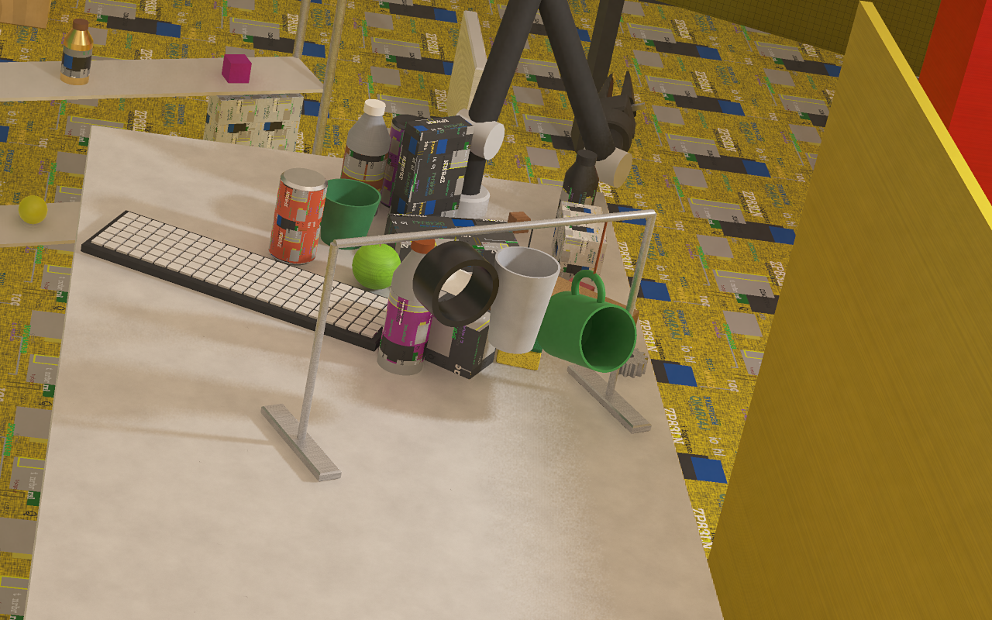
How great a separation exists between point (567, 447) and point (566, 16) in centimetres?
77.4

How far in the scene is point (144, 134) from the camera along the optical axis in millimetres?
3716

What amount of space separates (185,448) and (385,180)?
0.78m

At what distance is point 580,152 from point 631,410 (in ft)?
1.85

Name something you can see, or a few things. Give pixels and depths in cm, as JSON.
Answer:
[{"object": "box", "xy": [578, 242], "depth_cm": 350.6}]

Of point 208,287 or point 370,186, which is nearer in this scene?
point 208,287

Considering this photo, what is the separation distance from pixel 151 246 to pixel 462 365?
471mm

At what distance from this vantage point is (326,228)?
3494 millimetres

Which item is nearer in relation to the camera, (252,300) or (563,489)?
(563,489)

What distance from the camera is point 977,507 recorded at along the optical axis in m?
3.00

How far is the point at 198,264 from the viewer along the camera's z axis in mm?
3348

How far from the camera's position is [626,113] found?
12.663ft

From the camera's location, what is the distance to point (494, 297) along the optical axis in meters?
3.00

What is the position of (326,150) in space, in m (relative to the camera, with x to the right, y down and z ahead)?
(-0.374, -0.352, 5.476)

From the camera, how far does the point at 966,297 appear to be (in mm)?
3123

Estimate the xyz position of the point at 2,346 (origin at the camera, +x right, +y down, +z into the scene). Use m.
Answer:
(-0.892, 0.067, 4.480)

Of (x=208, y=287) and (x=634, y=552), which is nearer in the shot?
(x=634, y=552)

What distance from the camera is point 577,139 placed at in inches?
224.47
